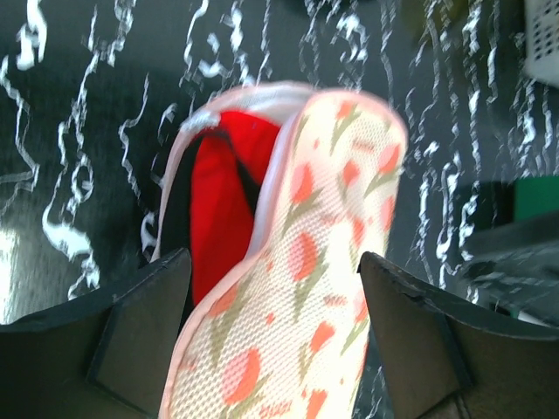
Question: Left or right: which way must the jaws travel to line up with the bag at pixel (323, 262)?
Answer: Right.

Question: Say whether the red bra at pixel (218, 202) is left of the gripper. Yes or no?
Answer: Yes.

Question: Ignoring left-right and up-down, how far ahead of the fingers along the gripper's axis is the red bra at pixel (218, 202)?
Answer: About 0.050 m.

Question: would 0.02 m of forward travel leave the gripper short of the bag at pixel (323, 262)
Yes or no?
Answer: Yes.

